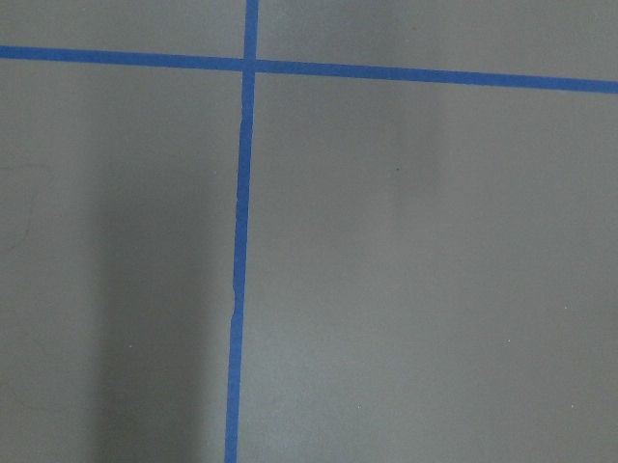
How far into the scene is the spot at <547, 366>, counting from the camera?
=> 38.1 cm.
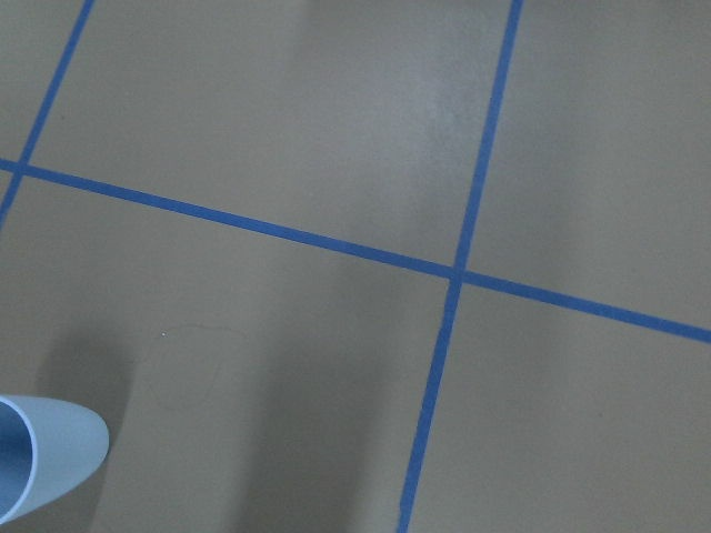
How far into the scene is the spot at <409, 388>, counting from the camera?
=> 40.0 cm.
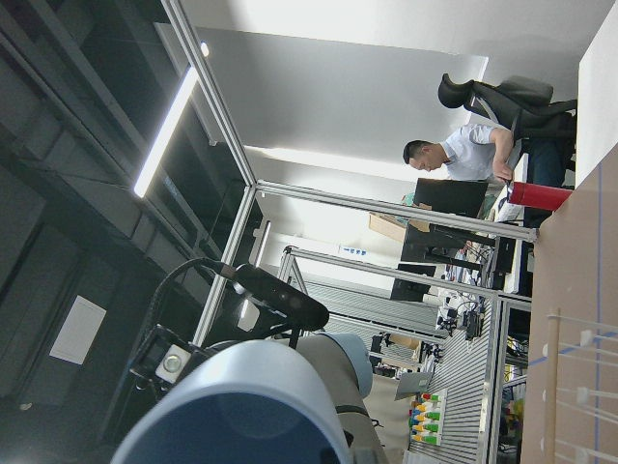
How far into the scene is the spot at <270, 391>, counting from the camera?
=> 15.1 cm.
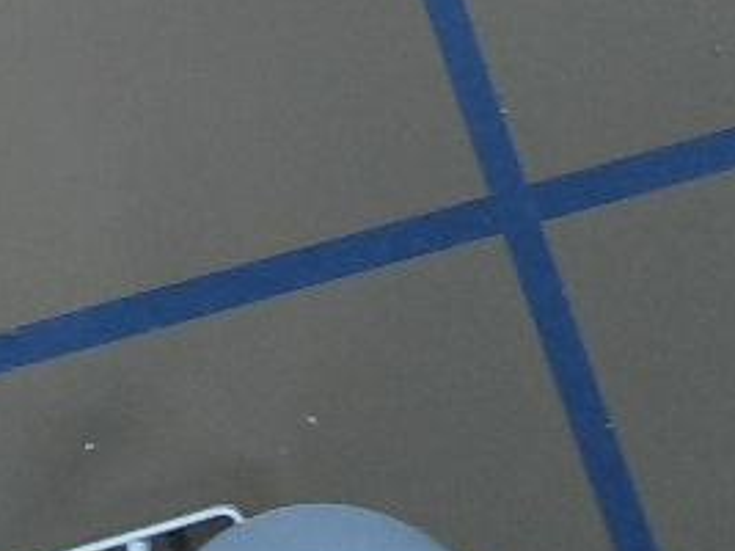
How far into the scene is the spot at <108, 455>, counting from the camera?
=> 32.6 cm.
